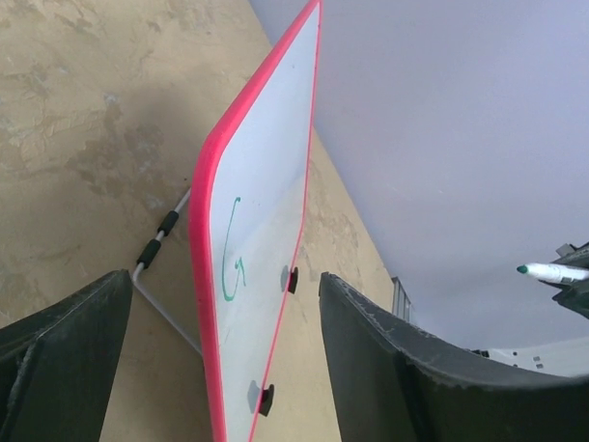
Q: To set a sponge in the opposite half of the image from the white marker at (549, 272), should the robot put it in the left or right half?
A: left
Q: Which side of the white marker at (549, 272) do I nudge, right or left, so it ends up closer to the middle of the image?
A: right
